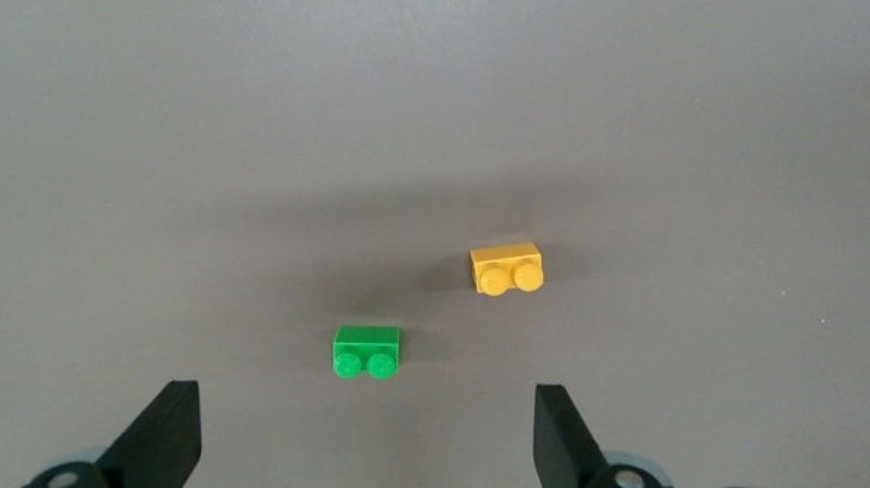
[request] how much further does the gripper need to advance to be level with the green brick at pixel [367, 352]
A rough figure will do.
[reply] 37 cm
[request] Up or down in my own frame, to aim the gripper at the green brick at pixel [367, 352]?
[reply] Down
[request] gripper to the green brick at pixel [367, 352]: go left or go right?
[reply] Left
